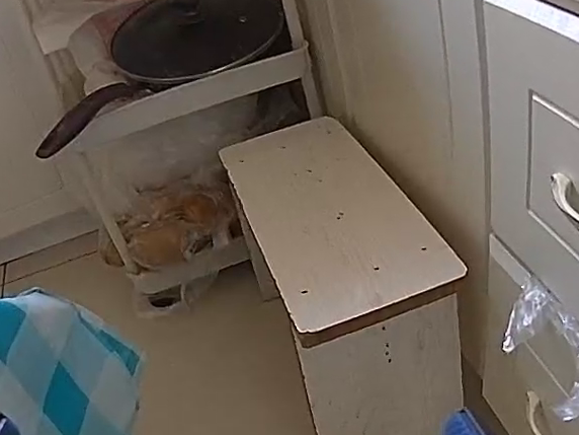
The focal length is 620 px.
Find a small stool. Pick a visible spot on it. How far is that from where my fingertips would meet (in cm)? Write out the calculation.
Where the fingertips would meet: pixel (237, 431), depth ~ 12.9 cm
Small stool: pixel (364, 277), depth ~ 56.8 cm
Ahead = object depth - fingertip depth = 56.8 - 12.9 = 43.9 cm
Right of the fingertips ~ 12.1 cm
Down from the fingertips ~ -2.0 cm
Distance = sqrt(ahead**2 + right**2 + down**2) = sqrt(43.9**2 + 12.1**2 + (-2.0)**2) = 45.6 cm
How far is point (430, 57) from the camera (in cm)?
50.5
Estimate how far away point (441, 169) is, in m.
0.573
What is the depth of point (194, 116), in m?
0.891
